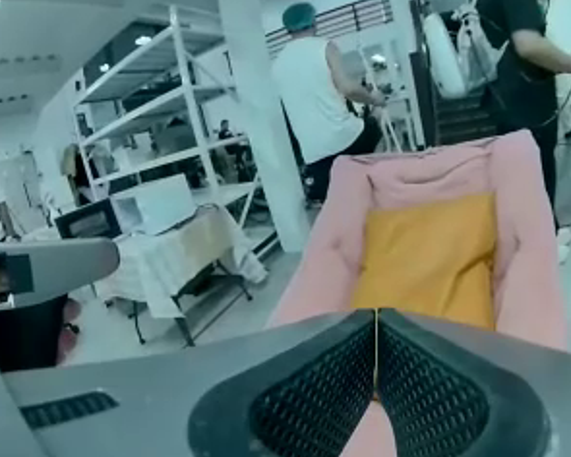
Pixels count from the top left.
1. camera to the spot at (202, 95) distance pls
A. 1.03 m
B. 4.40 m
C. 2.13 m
C.
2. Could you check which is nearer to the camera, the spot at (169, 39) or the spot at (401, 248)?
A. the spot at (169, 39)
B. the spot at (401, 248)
B.
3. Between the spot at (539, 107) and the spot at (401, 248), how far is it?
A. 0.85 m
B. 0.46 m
A.
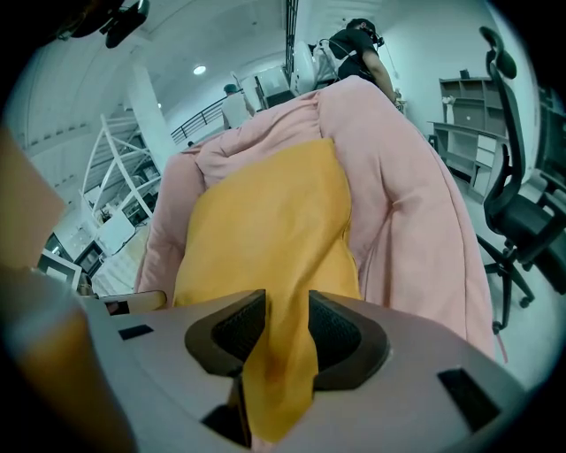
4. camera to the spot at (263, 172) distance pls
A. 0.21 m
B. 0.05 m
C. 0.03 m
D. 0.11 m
A.
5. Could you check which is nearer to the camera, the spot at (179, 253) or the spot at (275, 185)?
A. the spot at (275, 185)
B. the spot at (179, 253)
A.
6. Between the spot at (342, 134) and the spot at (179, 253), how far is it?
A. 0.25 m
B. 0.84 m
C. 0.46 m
C.
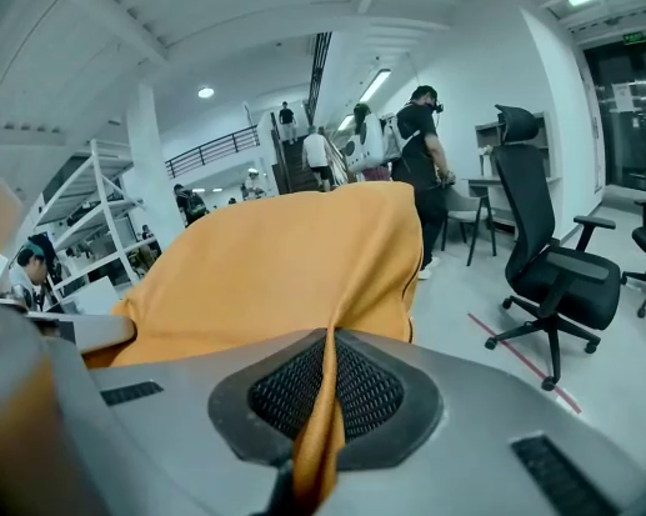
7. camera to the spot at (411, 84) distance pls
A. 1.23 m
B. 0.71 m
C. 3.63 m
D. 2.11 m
D.
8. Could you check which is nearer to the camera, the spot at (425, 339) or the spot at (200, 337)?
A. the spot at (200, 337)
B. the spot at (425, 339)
A.
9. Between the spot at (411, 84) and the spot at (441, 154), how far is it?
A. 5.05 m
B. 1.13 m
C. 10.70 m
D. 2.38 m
D.
